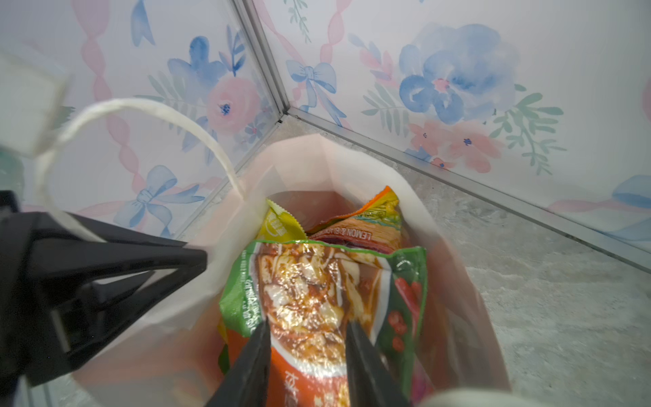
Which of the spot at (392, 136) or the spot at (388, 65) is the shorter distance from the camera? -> spot at (388, 65)
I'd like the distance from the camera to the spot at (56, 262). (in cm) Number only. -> 9.9
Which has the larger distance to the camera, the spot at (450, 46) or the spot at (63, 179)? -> spot at (63, 179)
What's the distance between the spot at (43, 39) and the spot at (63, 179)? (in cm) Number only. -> 18.9
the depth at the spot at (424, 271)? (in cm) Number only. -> 12.9
